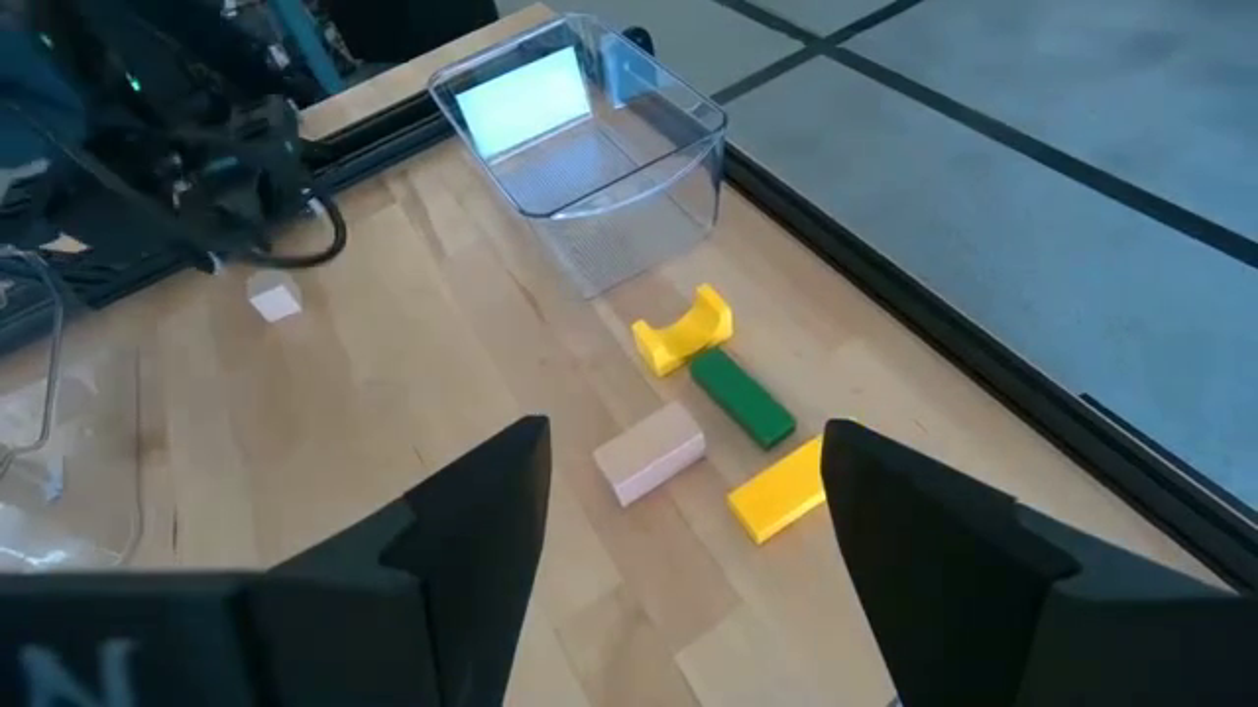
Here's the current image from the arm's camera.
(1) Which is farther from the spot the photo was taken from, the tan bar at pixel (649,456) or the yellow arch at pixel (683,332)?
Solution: The yellow arch is further.
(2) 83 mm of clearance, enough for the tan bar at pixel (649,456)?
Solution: Yes
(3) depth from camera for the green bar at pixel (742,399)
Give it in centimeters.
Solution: I'd estimate 38.9 cm.
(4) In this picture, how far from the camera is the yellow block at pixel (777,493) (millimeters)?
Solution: I'd say 346 mm.
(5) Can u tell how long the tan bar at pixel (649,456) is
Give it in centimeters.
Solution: Looks like 6.1 cm.
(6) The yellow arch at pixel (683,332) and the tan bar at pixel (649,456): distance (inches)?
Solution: About 4.0 in.
